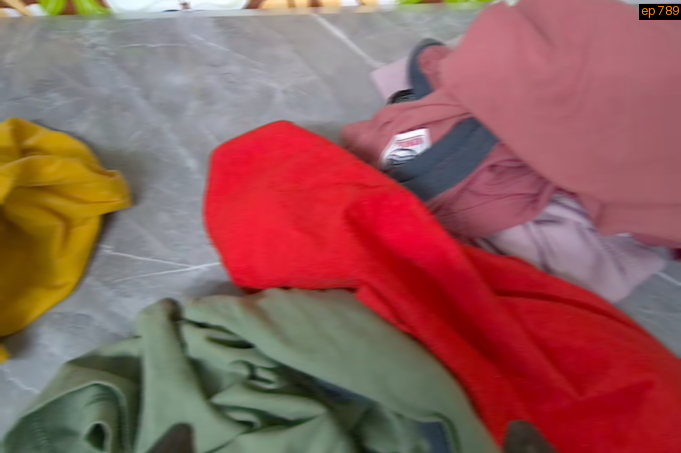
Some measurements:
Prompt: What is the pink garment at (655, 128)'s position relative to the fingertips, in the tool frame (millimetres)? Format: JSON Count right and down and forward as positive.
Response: {"right_mm": 193, "down_mm": -13, "forward_mm": 187}

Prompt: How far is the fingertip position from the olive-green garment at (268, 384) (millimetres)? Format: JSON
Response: {"result_mm": 140}

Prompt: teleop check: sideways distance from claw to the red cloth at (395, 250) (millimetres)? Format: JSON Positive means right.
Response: {"right_mm": 30}

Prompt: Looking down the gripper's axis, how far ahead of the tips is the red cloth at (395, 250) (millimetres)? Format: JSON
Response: {"result_mm": 136}

